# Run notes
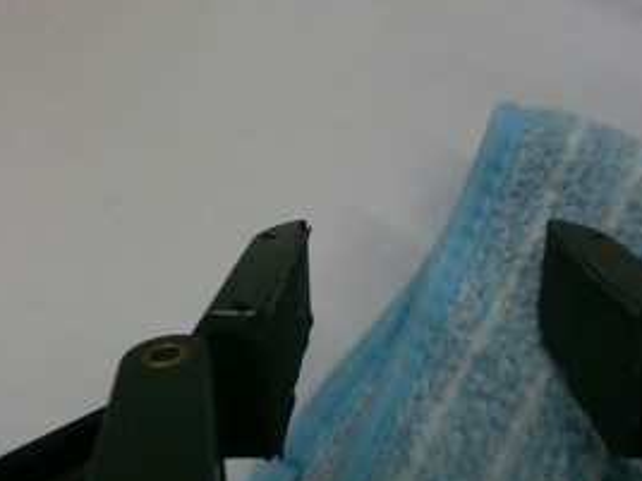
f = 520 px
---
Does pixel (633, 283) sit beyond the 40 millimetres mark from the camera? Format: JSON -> {"value": true}
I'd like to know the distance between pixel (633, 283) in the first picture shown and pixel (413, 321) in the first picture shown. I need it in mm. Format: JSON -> {"value_mm": 45}
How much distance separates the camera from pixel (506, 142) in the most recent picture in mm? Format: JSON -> {"value_mm": 108}
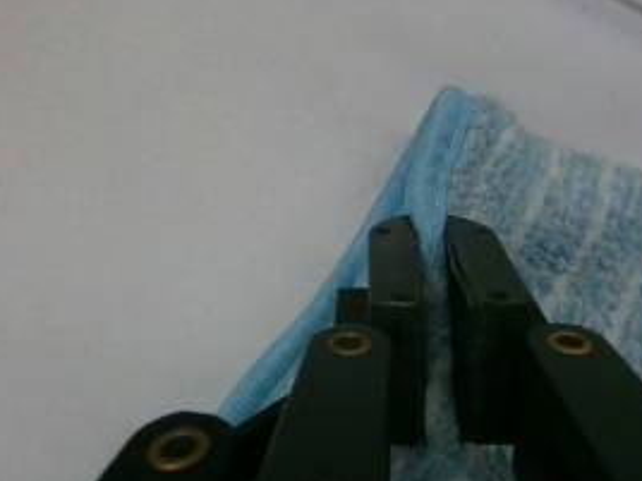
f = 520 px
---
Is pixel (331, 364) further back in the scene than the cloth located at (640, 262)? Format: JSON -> {"value": false}
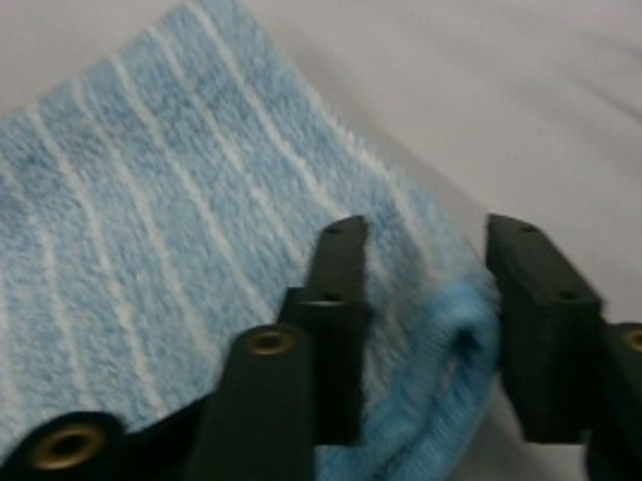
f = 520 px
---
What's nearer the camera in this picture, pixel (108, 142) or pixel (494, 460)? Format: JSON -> {"value": "pixel (494, 460)"}
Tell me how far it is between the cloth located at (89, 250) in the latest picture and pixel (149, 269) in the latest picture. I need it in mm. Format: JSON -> {"value_mm": 19}
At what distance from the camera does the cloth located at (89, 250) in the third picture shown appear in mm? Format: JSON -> {"value_mm": 123}
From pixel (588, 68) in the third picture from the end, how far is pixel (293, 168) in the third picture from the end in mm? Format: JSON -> {"value_mm": 96}
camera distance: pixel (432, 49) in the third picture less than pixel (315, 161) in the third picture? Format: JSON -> {"value": false}
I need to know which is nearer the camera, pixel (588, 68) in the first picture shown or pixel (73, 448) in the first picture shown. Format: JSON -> {"value": "pixel (73, 448) in the first picture shown"}
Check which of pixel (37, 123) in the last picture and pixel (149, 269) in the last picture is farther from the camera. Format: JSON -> {"value": "pixel (37, 123) in the last picture"}
